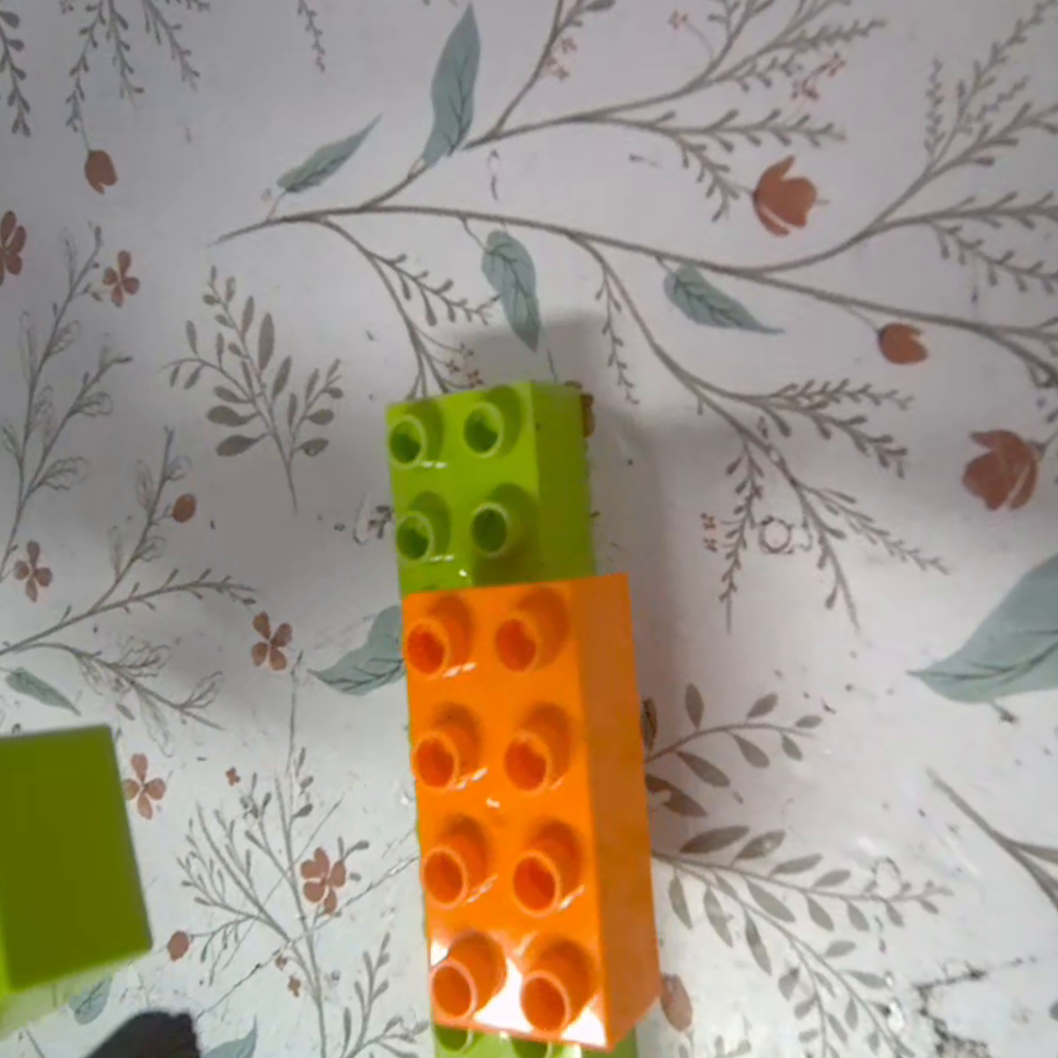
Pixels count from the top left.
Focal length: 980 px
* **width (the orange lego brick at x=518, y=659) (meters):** 0.035
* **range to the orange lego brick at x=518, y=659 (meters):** 0.144
